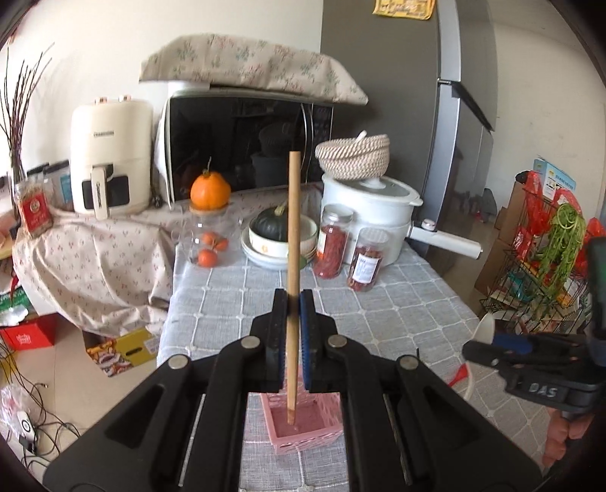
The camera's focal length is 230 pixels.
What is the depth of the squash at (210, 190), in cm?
43.7
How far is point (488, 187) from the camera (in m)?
1.97
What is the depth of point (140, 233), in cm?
45.0
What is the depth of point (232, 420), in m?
0.04
